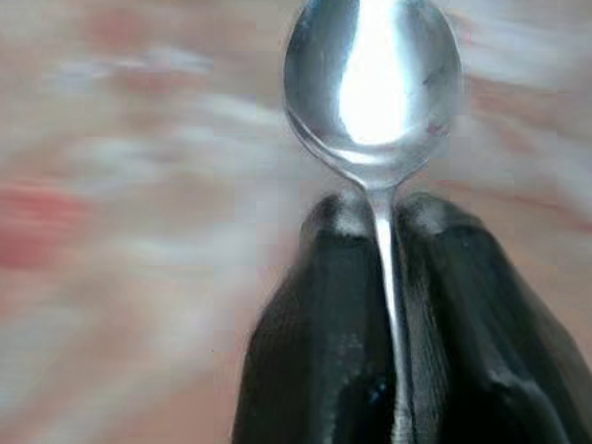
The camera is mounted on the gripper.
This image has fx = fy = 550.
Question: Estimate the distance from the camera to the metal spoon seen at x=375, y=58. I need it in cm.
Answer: approx. 11.9cm

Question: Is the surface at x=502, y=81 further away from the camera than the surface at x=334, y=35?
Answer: yep

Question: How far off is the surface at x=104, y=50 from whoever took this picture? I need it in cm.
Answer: approx. 27.6cm

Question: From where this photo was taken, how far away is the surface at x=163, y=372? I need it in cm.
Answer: approx. 14.9cm

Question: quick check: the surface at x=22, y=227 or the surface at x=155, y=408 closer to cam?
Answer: the surface at x=155, y=408

